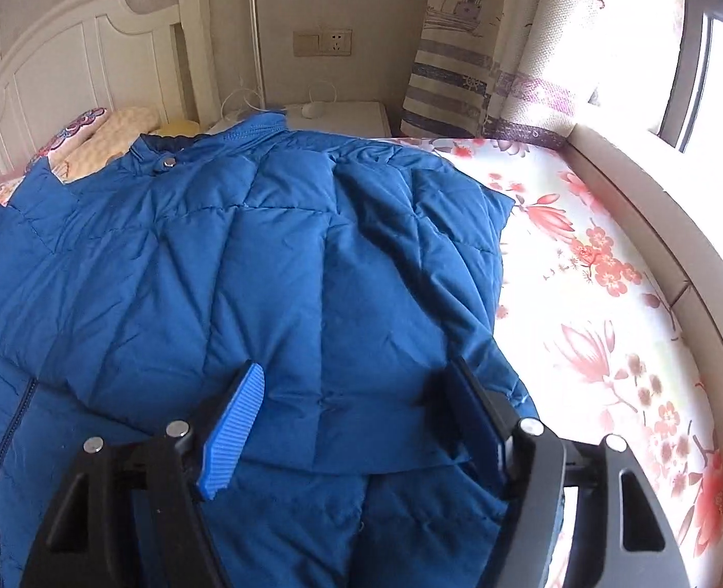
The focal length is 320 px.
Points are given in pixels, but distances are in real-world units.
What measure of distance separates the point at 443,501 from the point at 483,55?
716 millimetres

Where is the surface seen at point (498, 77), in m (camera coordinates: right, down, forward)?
(0.160, -0.247, 0.278)

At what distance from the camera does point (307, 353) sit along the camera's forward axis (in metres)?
0.118

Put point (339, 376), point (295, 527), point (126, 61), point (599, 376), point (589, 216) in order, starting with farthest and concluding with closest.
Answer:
point (126, 61), point (589, 216), point (599, 376), point (339, 376), point (295, 527)

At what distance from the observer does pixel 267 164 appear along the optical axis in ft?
0.657

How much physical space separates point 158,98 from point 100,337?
109.6cm

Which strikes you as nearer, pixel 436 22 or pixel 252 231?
pixel 252 231

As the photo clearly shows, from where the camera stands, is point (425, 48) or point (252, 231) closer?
point (252, 231)

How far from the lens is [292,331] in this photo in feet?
0.403

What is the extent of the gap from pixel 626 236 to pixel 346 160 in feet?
0.874

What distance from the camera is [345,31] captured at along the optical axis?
705mm

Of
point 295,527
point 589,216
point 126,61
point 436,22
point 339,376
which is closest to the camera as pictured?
point 295,527

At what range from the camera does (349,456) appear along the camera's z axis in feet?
0.320

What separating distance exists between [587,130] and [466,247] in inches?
11.39

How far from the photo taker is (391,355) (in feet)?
0.382

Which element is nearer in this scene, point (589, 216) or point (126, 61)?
point (589, 216)

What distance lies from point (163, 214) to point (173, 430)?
153mm

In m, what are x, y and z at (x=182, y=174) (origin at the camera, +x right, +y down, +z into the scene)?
(-0.137, -0.091, 0.203)

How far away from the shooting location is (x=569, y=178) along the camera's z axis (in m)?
0.268

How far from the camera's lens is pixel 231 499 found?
8.8cm

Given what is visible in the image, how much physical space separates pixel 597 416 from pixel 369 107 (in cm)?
94.9

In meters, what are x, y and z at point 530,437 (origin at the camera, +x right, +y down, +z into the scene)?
(0.044, 0.037, 0.068)

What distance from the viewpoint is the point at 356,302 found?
131mm
